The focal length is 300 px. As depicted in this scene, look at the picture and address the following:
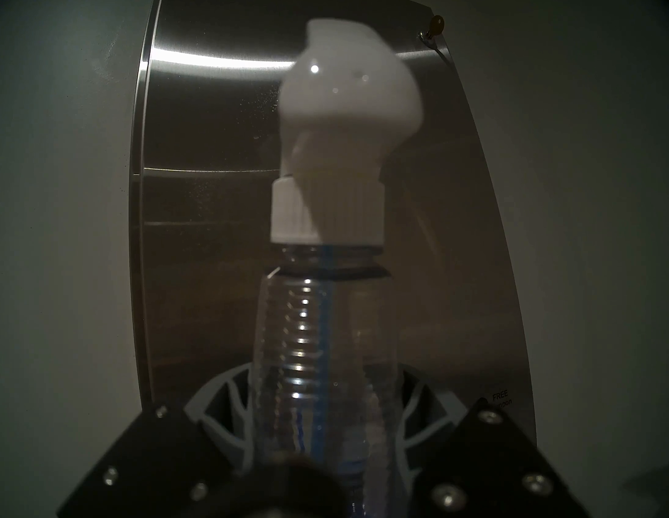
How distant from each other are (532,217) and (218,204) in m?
0.408

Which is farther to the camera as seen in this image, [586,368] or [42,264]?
[586,368]

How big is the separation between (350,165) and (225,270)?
12.7cm

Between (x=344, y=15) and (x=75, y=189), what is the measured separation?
0.951 ft

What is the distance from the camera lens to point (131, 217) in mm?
213

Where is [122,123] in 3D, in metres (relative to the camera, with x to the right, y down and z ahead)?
(-0.180, -0.118, 0.228)

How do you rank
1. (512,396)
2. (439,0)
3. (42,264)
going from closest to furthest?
1. (42,264)
2. (512,396)
3. (439,0)

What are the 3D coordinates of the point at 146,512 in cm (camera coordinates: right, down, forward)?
(-3.6, 4.8, 4.4)

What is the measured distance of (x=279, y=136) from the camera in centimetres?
21.5

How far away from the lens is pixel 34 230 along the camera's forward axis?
0.611ft

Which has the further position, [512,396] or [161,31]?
[512,396]

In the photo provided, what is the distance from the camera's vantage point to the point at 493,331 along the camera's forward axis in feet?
0.817

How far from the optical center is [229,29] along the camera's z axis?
221 millimetres

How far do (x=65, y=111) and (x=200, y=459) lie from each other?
0.309m

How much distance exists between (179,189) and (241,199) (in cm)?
3.9

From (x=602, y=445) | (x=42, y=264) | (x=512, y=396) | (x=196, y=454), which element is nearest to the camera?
(x=196, y=454)

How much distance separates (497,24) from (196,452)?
77.7 cm

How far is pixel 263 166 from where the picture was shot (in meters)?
0.205

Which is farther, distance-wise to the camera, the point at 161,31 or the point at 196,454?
the point at 161,31

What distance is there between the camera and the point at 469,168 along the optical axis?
0.923ft

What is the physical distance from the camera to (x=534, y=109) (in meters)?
0.479

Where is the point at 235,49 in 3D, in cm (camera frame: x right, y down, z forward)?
(-7.7, -16.7, 21.8)

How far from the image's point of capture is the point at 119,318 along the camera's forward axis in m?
0.198
